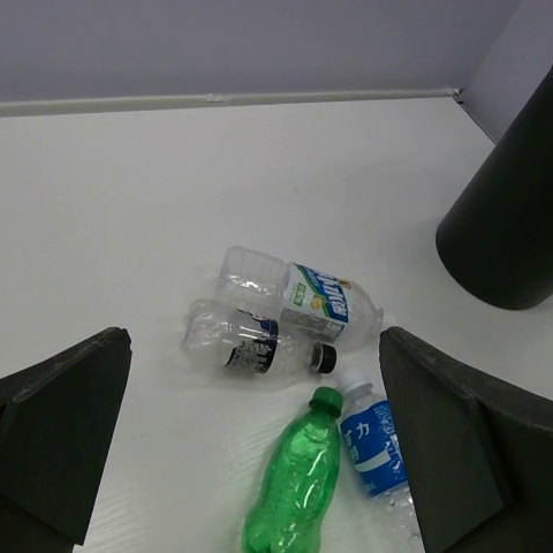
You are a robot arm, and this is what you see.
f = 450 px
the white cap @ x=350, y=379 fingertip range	12 inches
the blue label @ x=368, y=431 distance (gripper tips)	11 inches
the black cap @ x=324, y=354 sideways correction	Right 2 inches
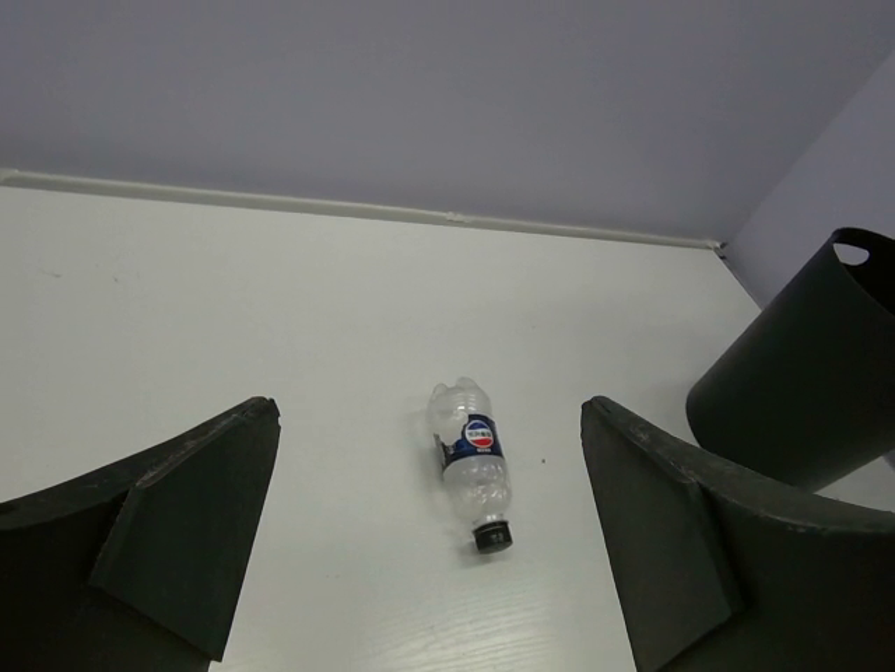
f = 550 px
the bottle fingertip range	12 inches
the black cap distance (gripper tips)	13 inches
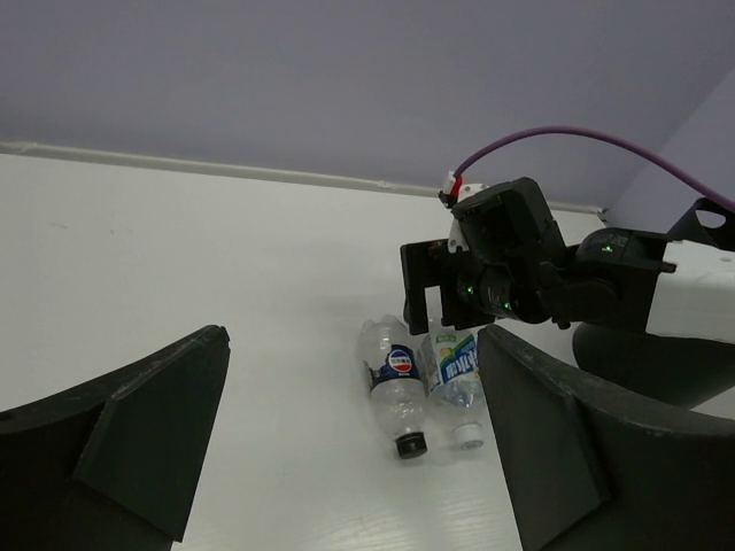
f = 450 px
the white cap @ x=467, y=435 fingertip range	15 inches
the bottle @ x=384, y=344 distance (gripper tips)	14 inches
